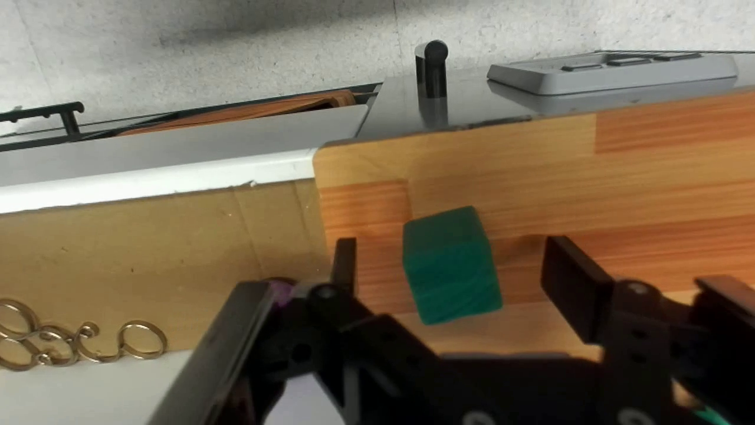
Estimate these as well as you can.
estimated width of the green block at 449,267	3.1 cm
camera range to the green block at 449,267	14.9 cm
